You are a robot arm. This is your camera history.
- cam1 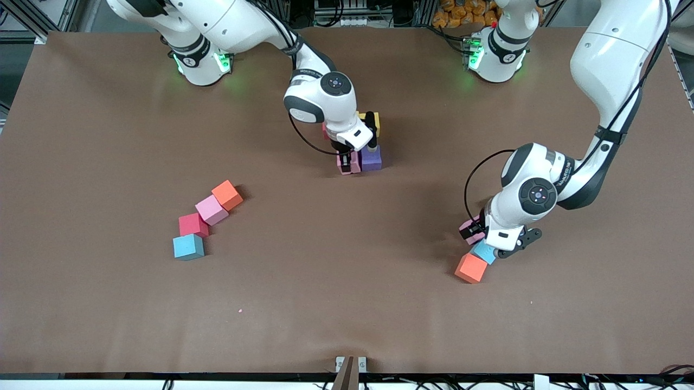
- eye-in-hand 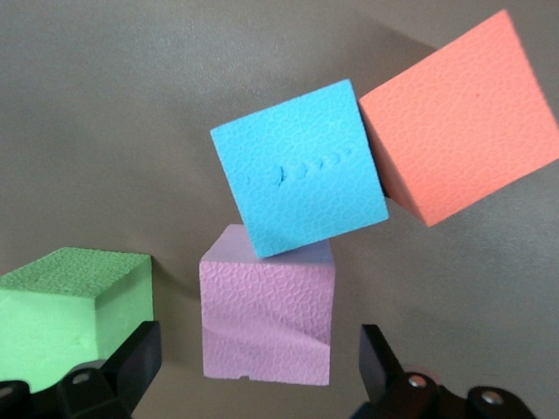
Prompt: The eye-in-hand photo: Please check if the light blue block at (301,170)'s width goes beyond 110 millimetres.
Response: No

